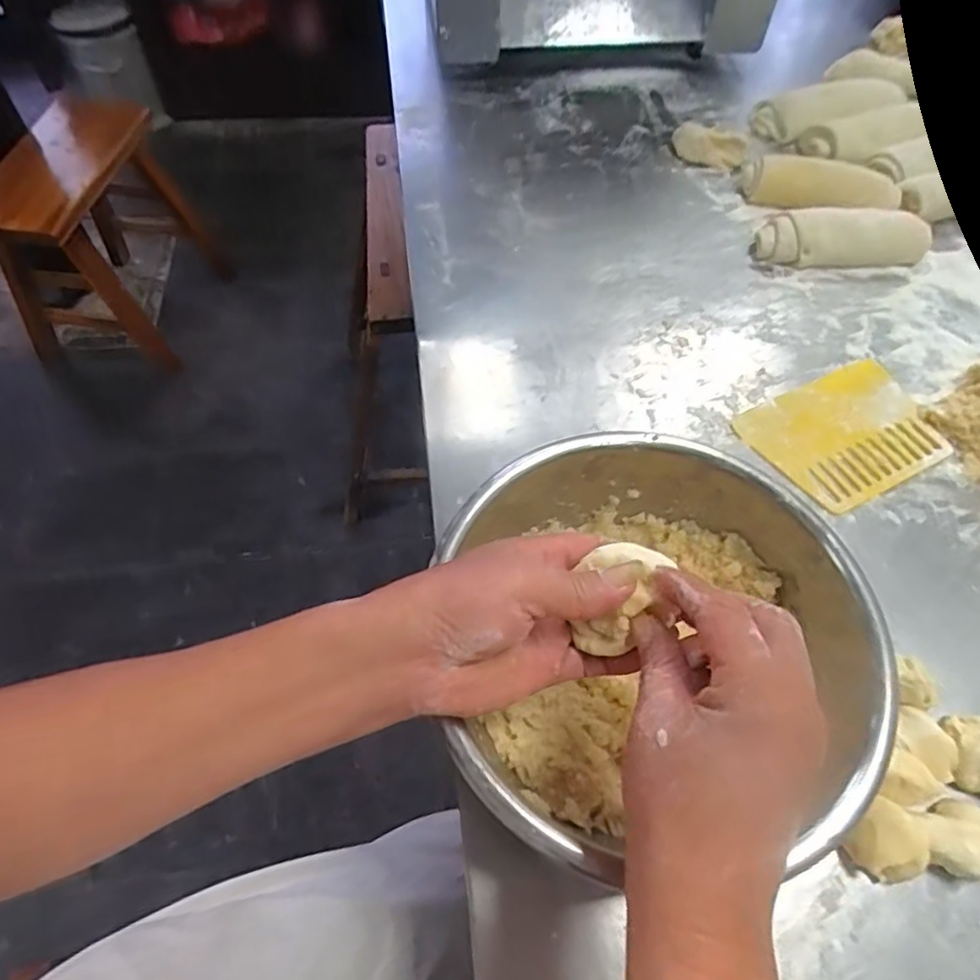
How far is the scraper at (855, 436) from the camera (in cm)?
54.5
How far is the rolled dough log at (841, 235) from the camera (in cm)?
65.9
